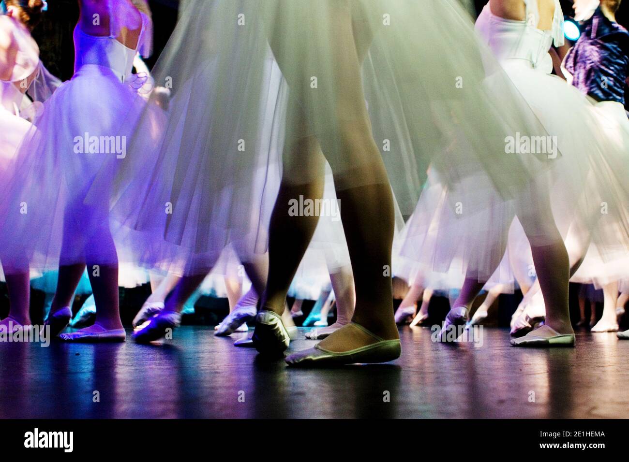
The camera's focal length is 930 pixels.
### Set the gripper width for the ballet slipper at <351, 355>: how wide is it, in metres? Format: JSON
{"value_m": 0.07}

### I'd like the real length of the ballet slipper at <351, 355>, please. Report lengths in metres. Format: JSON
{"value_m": 0.23}

